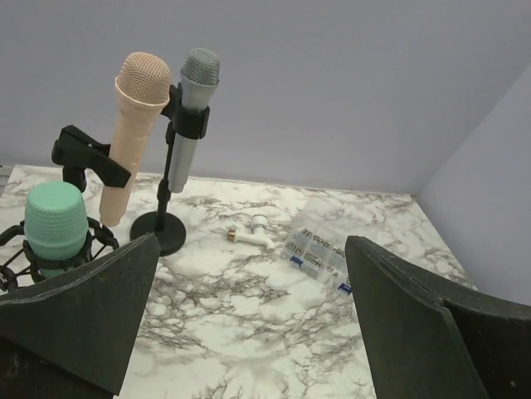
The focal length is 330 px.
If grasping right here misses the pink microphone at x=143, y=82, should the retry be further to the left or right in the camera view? left
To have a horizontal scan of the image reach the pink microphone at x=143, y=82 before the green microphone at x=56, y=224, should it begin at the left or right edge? right
